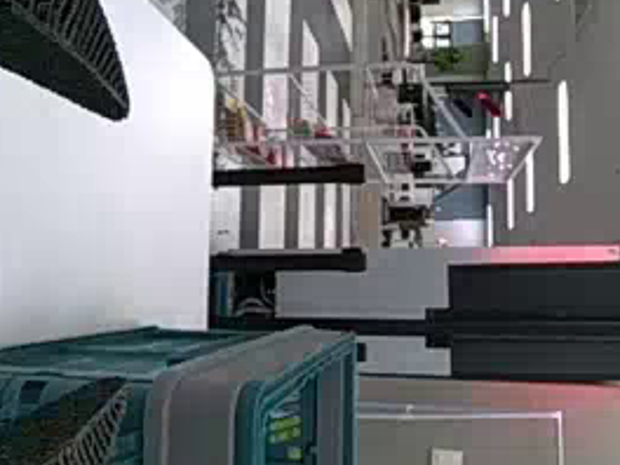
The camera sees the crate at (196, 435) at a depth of 0.26 metres.
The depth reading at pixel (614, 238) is 4.25 metres.
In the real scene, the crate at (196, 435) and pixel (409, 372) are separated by 2.09 metres, point to point.
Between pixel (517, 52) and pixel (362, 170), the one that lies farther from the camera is pixel (517, 52).
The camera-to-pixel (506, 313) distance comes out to 1.38 metres.
